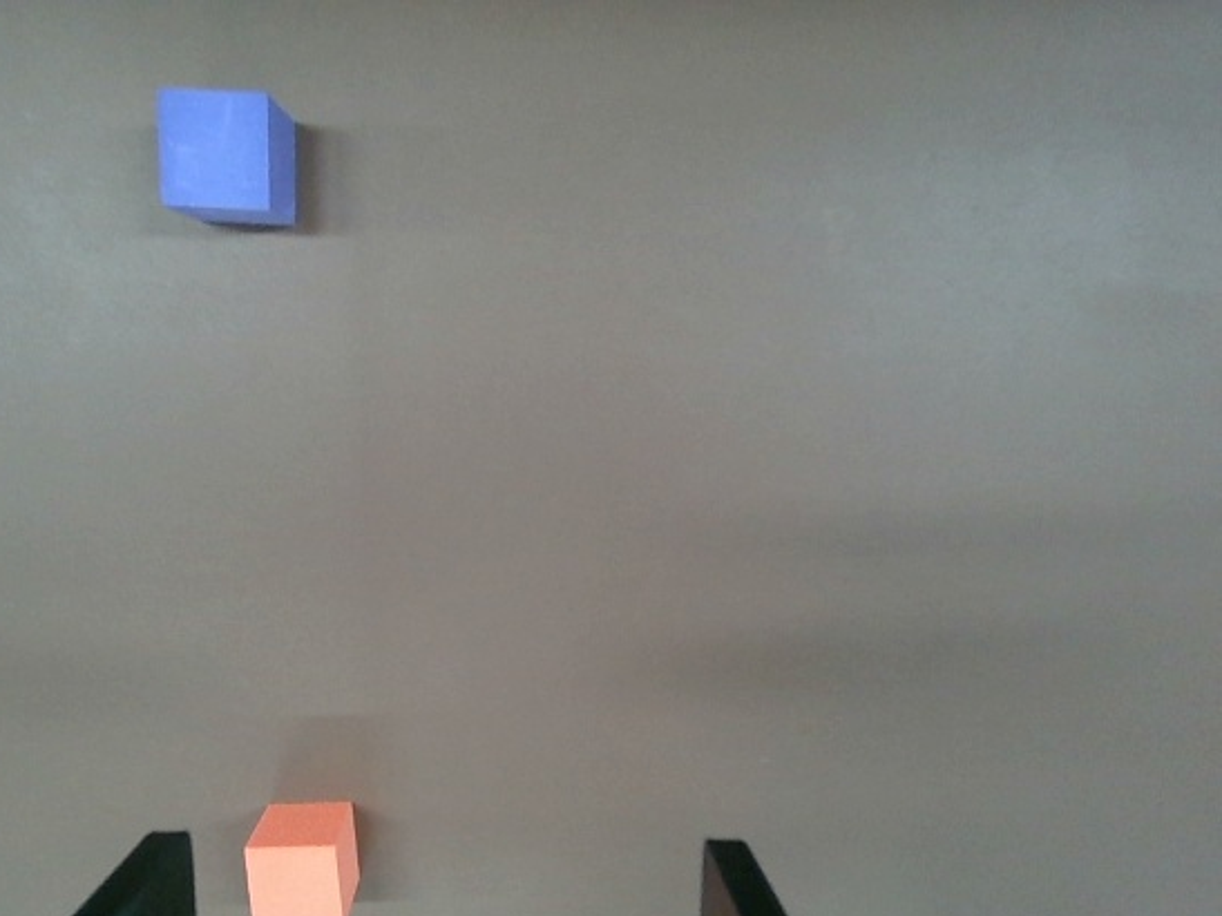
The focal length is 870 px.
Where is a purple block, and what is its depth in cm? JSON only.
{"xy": [224, 157], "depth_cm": 46.6}
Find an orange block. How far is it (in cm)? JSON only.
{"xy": [300, 865], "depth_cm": 56.2}
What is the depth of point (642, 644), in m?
0.59
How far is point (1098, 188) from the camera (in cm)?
52.7
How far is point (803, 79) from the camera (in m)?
0.51
